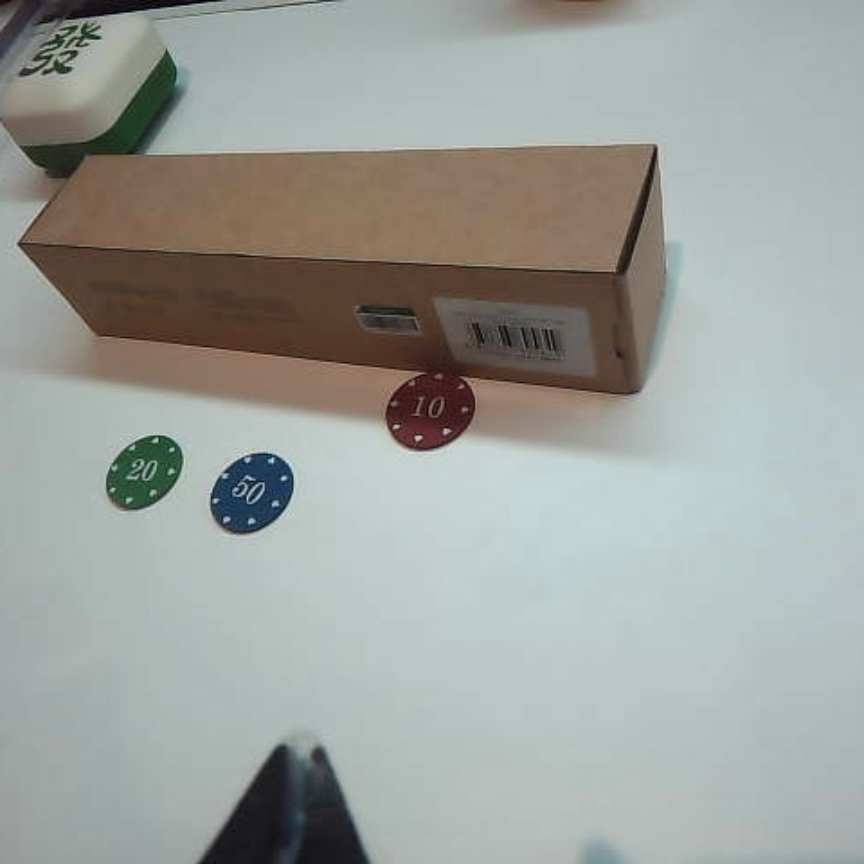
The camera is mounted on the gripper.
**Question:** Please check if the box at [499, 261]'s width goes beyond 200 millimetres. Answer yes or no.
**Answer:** no

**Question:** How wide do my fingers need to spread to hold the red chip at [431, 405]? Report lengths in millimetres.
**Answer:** 37

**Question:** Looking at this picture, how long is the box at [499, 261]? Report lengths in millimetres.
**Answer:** 295

